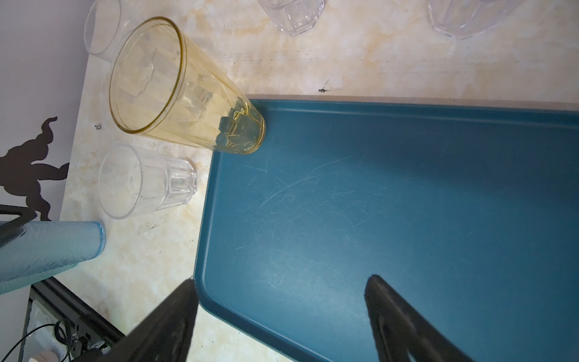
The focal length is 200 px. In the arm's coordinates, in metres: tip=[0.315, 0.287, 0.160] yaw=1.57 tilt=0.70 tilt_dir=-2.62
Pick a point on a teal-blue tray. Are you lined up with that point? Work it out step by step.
Teal-blue tray: pixel (407, 203)
Going straight down, the gripper lands at: (333, 240)
Gap right in the image ≈ 0.074 m
Gap up in the image ≈ 0.040 m
Image right, in the arm's axes = (cos(yaw), sin(yaw)) = (cos(1.57), sin(1.57)) = (0.001, 1.000)
Image up, in the arm's axes = (-sin(yaw), cos(yaw)) = (-1.000, 0.001)
Move = gap right × image right + gap up × image up = 0.074 × (0.001, 1.000) + 0.040 × (-1.000, 0.001) = (-0.040, 0.074) m
Goal = tip + move = (0.315, 0.287) + (-0.040, 0.074) = (0.275, 0.361) m
Distance to move = √((-0.040)² + 0.074²) = 0.084 m
Lined up (within 0.02 m)? 0.084 ≥ 0.02, so no
